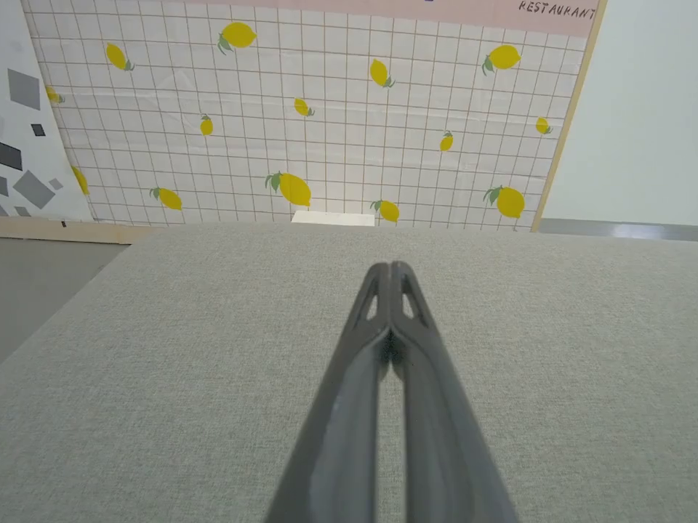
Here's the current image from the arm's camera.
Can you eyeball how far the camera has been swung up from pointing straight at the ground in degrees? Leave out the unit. 56
